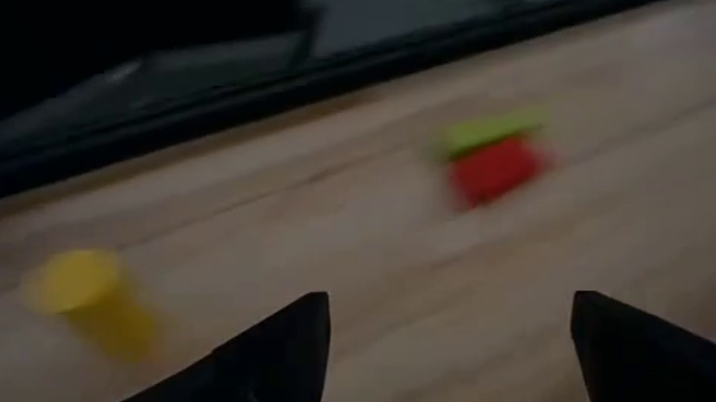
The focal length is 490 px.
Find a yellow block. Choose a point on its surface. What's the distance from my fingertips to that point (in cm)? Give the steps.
Where the fingertips would meet: pixel (454, 314), depth ≈ 11.0 cm
Yellow block: pixel (82, 291), depth ≈ 19.4 cm
Forward = object depth − fingertip depth = 19.4 − 11.0 = 8.4 cm
Right of the fingertips ≈ -14.1 cm
Down from the fingertips ≈ 0.6 cm
Distance = √(forward² + right² + down²) = √(8.4² + (-14.1)² + 0.6²) = 16.4 cm
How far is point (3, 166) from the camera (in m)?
0.28
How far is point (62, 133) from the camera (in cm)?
29.1
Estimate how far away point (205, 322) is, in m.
0.25
